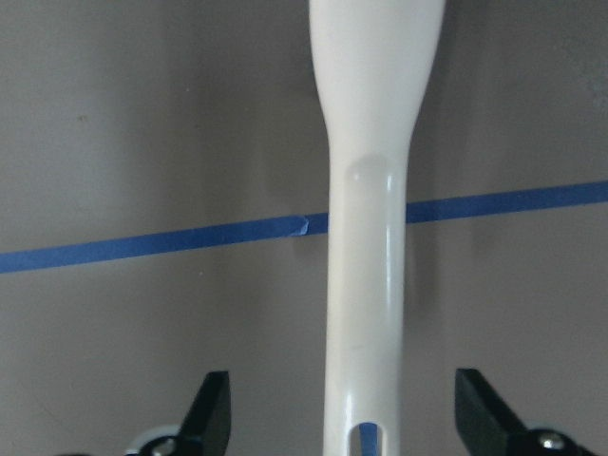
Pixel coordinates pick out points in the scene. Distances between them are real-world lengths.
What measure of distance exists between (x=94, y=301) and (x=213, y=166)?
0.093m

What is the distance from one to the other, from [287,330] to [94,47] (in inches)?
5.96

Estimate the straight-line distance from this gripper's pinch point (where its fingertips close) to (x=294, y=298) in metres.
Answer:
0.063

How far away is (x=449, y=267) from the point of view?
20.9 cm

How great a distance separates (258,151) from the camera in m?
0.189

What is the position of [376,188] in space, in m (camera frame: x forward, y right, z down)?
(0.145, 0.023, -0.014)

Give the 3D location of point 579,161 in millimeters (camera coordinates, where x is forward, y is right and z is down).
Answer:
(190, 118, -29)

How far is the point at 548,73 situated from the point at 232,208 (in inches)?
5.63

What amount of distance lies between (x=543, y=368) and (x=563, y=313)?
0.111 ft

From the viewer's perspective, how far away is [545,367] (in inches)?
9.07

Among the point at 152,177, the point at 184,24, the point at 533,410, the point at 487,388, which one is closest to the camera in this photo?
the point at 487,388

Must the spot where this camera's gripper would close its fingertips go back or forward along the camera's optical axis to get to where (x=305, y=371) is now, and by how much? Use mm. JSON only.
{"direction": "forward", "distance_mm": 71}

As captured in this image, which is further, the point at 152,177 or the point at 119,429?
the point at 119,429

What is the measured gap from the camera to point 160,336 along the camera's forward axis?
22.4cm

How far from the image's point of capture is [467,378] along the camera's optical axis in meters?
0.140

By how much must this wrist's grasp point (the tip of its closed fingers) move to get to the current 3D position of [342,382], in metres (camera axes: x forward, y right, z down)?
(-0.011, 0.000, -0.006)

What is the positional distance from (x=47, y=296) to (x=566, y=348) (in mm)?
262

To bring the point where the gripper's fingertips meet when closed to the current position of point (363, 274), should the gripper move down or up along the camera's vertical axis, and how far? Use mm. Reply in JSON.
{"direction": "up", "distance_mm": 43}

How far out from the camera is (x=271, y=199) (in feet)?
0.647

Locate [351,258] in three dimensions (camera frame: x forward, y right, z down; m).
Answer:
(0.147, 0.015, 0.010)

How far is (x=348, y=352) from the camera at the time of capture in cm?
14.8

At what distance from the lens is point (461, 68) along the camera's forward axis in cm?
17.6

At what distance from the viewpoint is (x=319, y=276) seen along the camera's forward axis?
0.211 m

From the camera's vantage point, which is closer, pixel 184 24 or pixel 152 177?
pixel 184 24

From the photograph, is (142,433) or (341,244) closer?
(341,244)

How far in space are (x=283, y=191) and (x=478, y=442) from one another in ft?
0.394

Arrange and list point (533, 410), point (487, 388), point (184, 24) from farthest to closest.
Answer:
point (533, 410) > point (184, 24) > point (487, 388)
